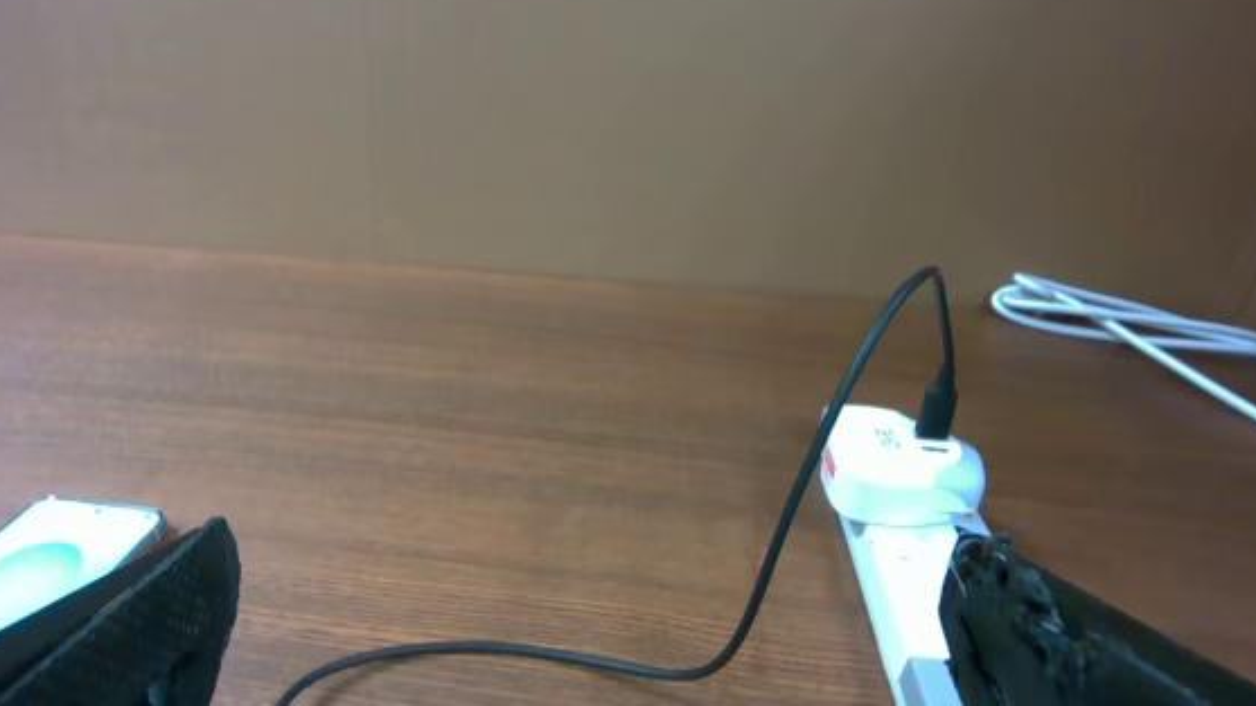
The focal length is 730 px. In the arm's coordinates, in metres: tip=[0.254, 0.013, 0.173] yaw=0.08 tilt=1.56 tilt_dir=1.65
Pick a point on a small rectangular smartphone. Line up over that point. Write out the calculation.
Small rectangular smartphone: at (71, 537)
Spot straight below the gripper: below the image
Gap right in the image ≈ -0.226 m
Gap up in the image ≈ 0.179 m
Image right, in the arm's axes = (cos(yaw), sin(yaw)) = (cos(0.08), sin(0.08)) = (0.997, 0.080)
Image up, in the arm's axes = (-sin(yaw), cos(yaw)) = (-0.080, 0.997)
Move = gap right · image right + gap up · image up = -0.226 · (0.997, 0.080) + 0.179 · (-0.080, 0.997) = (-0.240, 0.160) m
New position = tip + move = (0.254, 0.013) + (-0.240, 0.160) = (0.014, 0.173) m
Length of the move = √((-0.240)² + 0.160²) = 0.288 m
Already lined up (within 0.02 m)? 0.288 ≥ 0.02, so no
